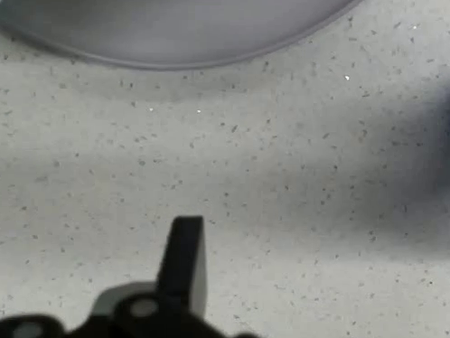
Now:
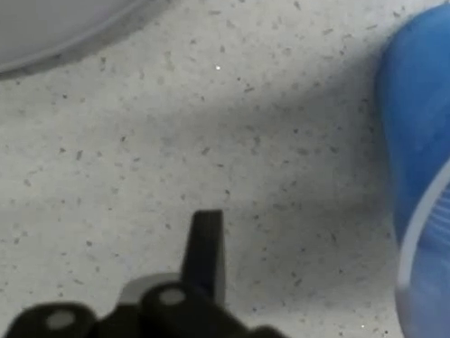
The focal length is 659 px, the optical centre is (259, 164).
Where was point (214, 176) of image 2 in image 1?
[328, 155]
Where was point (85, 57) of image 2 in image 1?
[254, 60]
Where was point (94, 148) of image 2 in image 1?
[245, 125]
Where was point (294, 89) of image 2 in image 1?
[398, 98]
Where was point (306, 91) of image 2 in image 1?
[407, 101]
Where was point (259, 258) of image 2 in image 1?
[348, 218]
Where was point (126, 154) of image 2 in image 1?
[268, 132]
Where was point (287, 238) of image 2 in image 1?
[372, 205]
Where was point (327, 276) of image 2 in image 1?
[395, 236]
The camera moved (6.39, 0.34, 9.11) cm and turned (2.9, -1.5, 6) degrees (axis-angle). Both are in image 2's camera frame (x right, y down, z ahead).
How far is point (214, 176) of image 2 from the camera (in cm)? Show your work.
Match in image 1: (328, 155)
Lens distortion: small
With the camera's turn undone = (328, 155) rotated by (-2.9, 1.5, -6) degrees = (346, 180)
Disparity in x = 346 - 214 = 132 px
Pixels from centre = 346 - 259 = 87 px
Depth = (focal length × move right - pixels from centre × move ahead) / disparity = (659 × 6.39 - 87 × 9.11) / 132 = (4211.01 - 792.57) / 132 = 3418.44 / 132 = 25.9 cm
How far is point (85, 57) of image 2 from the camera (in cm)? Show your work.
Match in image 1: (254, 60)
Lens distortion: small
With the camera's turn undone = (254, 60) rotated by (-2.9, 1.5, -6) degrees = (262, 94)
Disparity in x = 262 - 85 = 177 px
Pixels from centre = 262 - 259 = 3 px
Depth = (focal length × move right - pixels from centre × move ahead) / disparity = (659 × 6.39 - 3 × 9.11) / 177 = (4211.01 - 27.33) / 177 = 4183.68 / 177 = 23.6 cm
